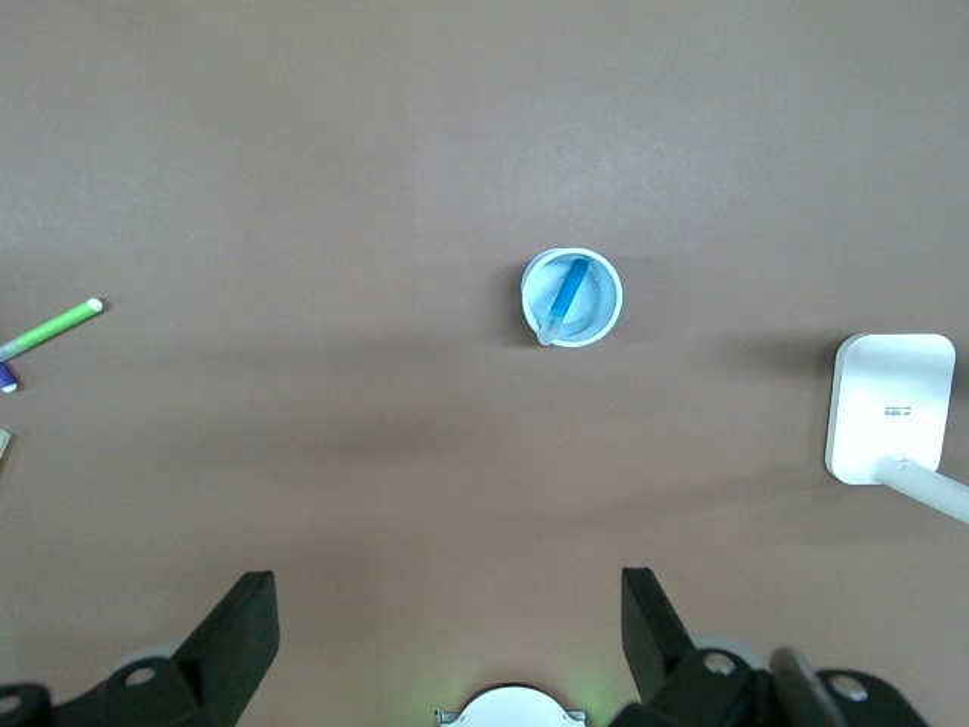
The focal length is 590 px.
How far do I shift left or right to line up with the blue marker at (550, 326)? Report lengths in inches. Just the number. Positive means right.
2.7

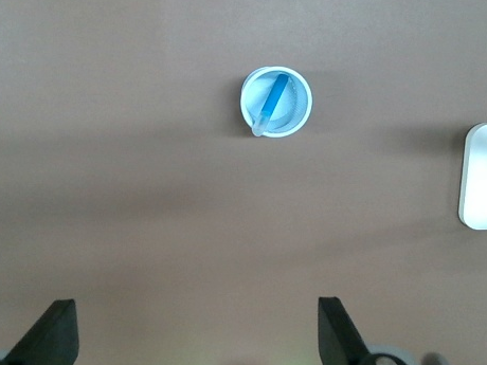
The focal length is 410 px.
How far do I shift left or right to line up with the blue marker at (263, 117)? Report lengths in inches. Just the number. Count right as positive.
2.5

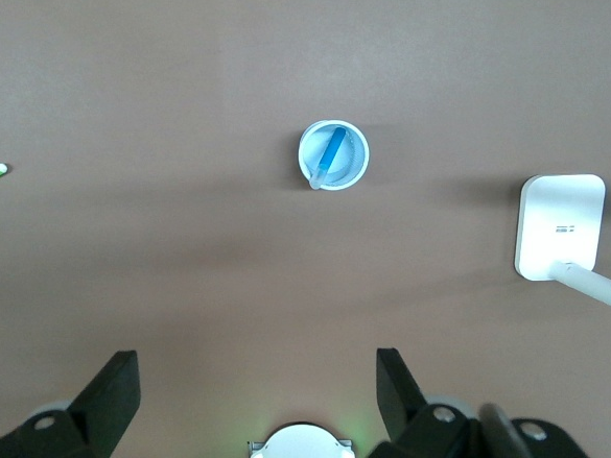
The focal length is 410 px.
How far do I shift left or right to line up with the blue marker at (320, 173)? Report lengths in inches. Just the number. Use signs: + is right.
2.4

